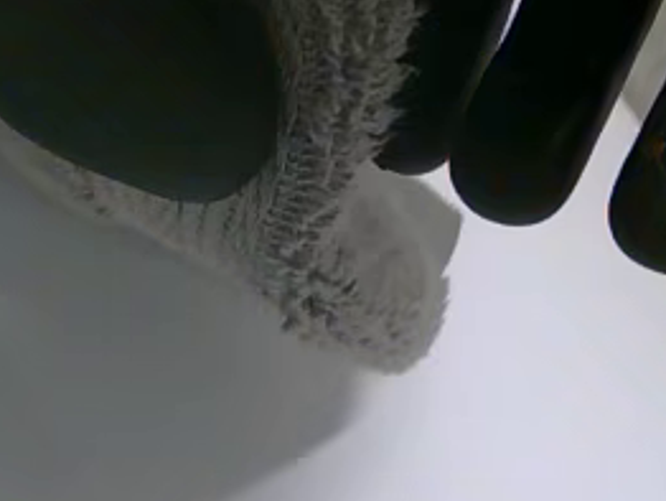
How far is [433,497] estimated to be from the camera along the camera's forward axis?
31.1cm

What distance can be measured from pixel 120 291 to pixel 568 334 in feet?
0.746

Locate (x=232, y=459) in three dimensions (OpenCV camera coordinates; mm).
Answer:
(-26, 55, 264)

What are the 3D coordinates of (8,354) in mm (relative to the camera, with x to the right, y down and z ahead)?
(-75, 24, 237)

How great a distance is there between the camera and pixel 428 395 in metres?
0.336

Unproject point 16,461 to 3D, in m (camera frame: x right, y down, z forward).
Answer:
(-0.070, 0.047, 0.223)

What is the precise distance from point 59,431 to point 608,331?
0.298m

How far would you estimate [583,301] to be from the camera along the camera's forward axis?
18.08 inches

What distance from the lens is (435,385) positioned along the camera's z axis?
343 millimetres

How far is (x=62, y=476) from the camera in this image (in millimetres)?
228

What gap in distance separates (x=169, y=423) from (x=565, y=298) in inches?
9.51

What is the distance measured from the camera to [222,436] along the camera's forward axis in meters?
0.266

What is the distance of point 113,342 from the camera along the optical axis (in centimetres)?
25.9

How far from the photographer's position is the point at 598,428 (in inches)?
15.99

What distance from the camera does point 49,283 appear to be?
10.03 inches
